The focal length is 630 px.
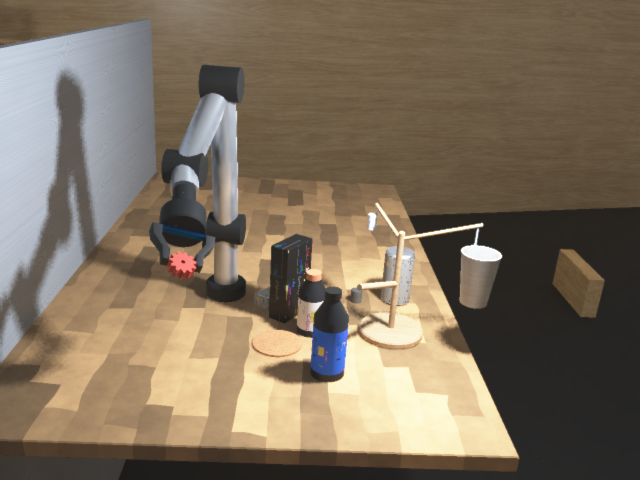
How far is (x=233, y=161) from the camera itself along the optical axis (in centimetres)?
127.1

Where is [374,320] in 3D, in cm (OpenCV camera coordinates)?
(11.4, 16.9, 132.2)

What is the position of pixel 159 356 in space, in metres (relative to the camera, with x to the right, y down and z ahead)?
(-0.298, 0.216, 1.171)

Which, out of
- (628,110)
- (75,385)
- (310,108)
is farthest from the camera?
(628,110)

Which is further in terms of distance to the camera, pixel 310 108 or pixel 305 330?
pixel 310 108

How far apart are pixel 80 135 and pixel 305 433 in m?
0.906

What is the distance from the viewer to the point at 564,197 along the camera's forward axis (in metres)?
4.821

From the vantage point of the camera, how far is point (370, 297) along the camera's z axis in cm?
145.2

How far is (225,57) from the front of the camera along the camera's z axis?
3.765 meters

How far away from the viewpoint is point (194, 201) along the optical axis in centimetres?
110.7

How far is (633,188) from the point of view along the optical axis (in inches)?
195.68

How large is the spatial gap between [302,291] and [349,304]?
20.1cm

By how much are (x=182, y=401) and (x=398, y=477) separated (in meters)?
1.221

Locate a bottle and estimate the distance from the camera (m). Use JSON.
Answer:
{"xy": [309, 302], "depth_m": 1.239}

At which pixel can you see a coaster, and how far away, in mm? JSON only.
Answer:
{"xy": [277, 343], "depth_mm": 1232}

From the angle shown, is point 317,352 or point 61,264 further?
point 61,264

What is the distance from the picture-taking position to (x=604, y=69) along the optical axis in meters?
4.500

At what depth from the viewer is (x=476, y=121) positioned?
4.377 meters

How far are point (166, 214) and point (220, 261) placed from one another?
304mm
